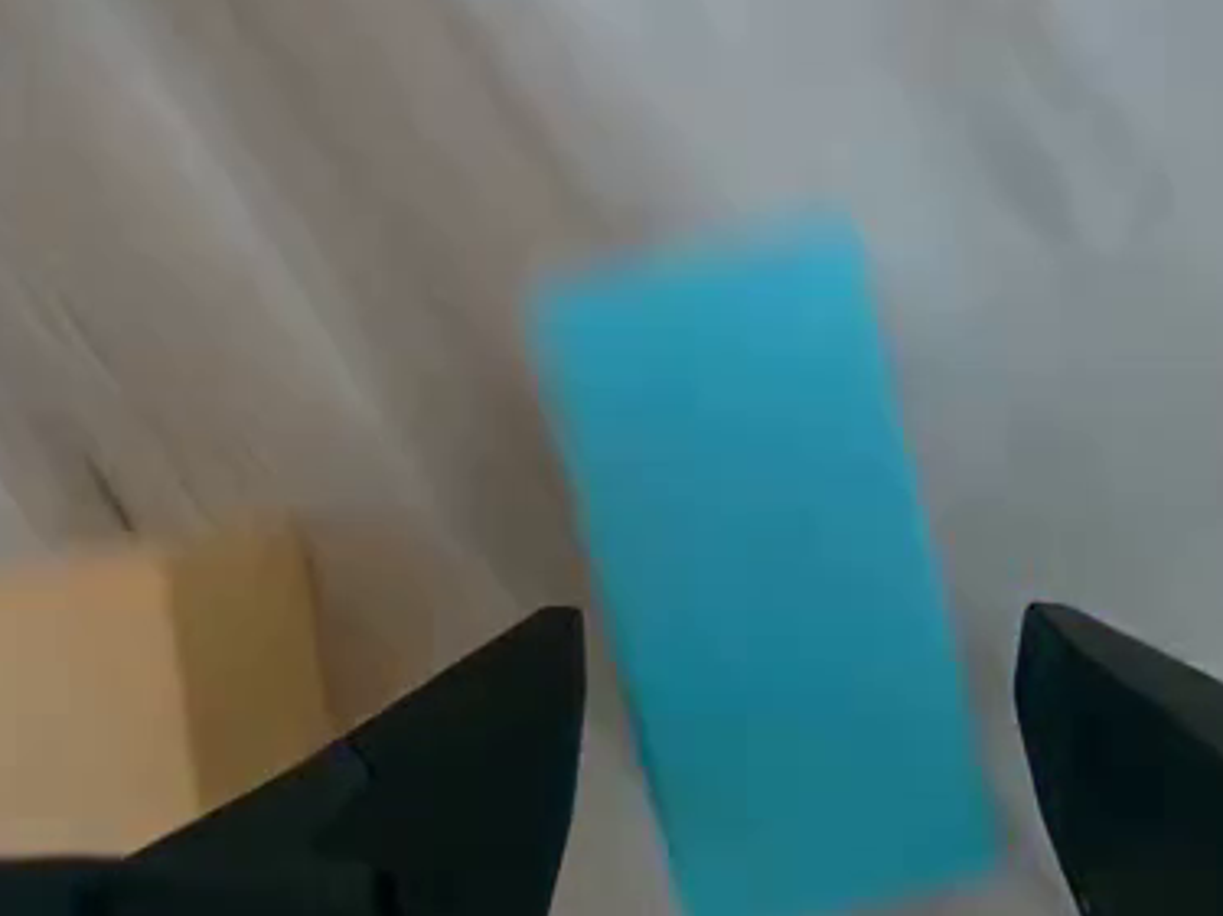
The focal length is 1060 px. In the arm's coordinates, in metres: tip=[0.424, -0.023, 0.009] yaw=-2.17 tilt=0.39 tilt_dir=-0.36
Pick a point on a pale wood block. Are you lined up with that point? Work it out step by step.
Pale wood block: at (24, 712)
Where the gripper would land: (808, 654)
Gap right in the picture ~ -0.072 m
Gap up in the picture ~ -0.004 m
Picture right, in the arm's axes = (cos(yaw), sin(yaw)) = (cos(-2.17), sin(-2.17)) = (-0.564, -0.826)
Picture up, in the arm's axes = (-sin(yaw), cos(yaw)) = (0.826, -0.564)
Move = gap right * picture right + gap up * picture up = -0.072 * (-0.564, -0.826) + (-0.004) * (0.826, -0.564) = (0.037, 0.062) m
Goal = tip + move = (0.424, -0.023) + (0.037, 0.062) = (0.461, 0.039) m
Length of the move = sqrt(0.037**2 + 0.062**2) = 0.072 m
Lined up (within 0.02 m)? 0.072 >= 0.02, so no
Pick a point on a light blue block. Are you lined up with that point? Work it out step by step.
Light blue block: at (712, 369)
Where the gripper would land: (808, 654)
Gap right in the picture ~ -0.009 m
Gap up in the picture ~ 0.027 m
Picture right, in the arm's axes = (cos(yaw), sin(yaw)) = (cos(-2.17), sin(-2.17)) = (-0.564, -0.826)
Picture up, in the arm's axes = (-sin(yaw), cos(yaw)) = (0.826, -0.564)
Move = gap right * picture right + gap up * picture up = -0.009 * (-0.564, -0.826) + 0.027 * (0.826, -0.564) = (0.027, -0.008) m
Goal = tip + move = (0.424, -0.023) + (0.027, -0.008) = (0.451, -0.031) m
Length of the move = sqrt(0.027**2 + (-0.008)**2) = 0.028 m
Lined up (within 0.02 m)? 0.028 >= 0.02, so no
